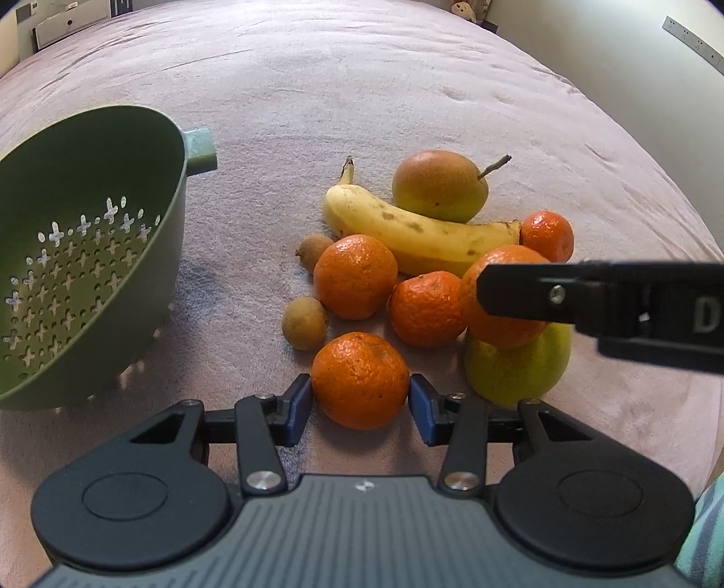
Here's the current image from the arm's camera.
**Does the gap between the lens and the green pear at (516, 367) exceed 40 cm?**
No.

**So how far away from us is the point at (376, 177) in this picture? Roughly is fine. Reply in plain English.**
Maybe 26 cm.

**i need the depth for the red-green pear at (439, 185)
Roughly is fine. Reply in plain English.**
Somewhere near 21 cm.

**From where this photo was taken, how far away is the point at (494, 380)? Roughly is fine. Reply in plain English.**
Roughly 16 cm from the viewpoint.

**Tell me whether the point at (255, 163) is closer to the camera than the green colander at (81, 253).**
No.

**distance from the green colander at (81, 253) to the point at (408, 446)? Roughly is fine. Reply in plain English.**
Best guess: 25 cm.

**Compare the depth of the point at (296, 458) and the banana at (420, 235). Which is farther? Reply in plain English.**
The farther one is the banana at (420, 235).

